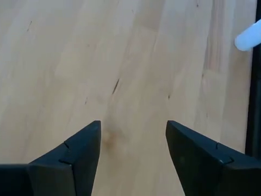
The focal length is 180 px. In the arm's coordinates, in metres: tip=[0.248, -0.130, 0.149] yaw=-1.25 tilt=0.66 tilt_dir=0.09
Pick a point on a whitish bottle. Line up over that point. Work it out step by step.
Whitish bottle: pixel (260, 31)
Going straight down, the gripper lands at: (105, 142)
Offset right in the picture: about 0.243 m
Offset up in the picture: about 0.172 m
Picture right, in the arm's axes = (cos(yaw), sin(yaw)) = (cos(-1.25), sin(-1.25)) = (0.315, -0.949)
Picture up, in the arm's axes = (-sin(yaw), cos(yaw)) = (0.949, 0.315)
Move = offset right * picture right + offset up * picture up = 0.243 * (0.315, -0.949) + 0.172 * (0.949, 0.315) = (0.240, -0.176) m
New position = tip + move = (0.248, -0.130) + (0.240, -0.176) = (0.488, -0.306) m
Distance to move = sqrt(0.240^2 + (-0.176)^2) = 0.298 m
Lined up before moving (within 0.02 m)? 0.298 >= 0.02, so no
